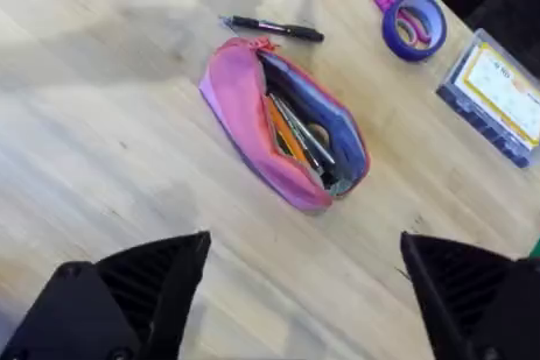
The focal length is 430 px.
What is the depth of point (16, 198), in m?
0.431
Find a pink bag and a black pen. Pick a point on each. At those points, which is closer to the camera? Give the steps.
Pink bag: pixel (245, 69), depth ≈ 45.9 cm
Black pen: pixel (302, 33), depth ≈ 58.2 cm
Comparison: 45.9 < 58.2
Closer to the camera: pink bag
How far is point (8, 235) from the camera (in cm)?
42.1
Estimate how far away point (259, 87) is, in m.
0.453
